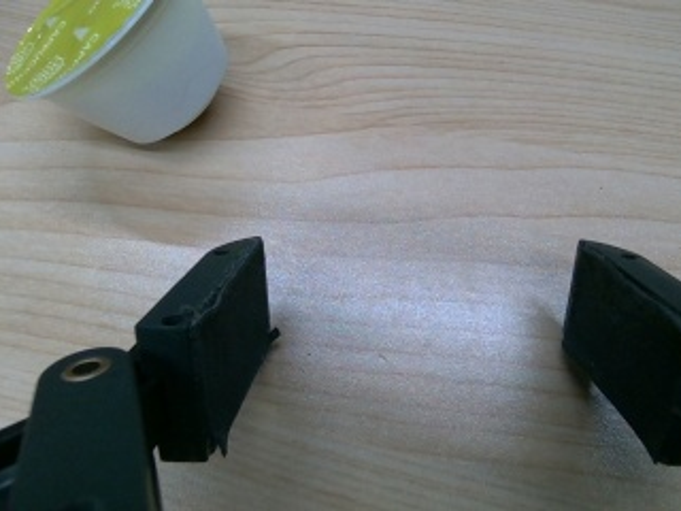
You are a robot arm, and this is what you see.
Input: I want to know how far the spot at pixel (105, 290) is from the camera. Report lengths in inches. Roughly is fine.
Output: 5
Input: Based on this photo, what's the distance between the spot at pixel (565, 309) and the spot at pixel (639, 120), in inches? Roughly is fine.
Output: 3
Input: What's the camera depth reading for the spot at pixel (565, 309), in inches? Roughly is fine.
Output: 4
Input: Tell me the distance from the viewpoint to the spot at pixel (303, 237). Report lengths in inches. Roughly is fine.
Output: 5
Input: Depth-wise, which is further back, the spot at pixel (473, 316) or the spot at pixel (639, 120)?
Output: spot at pixel (639, 120)
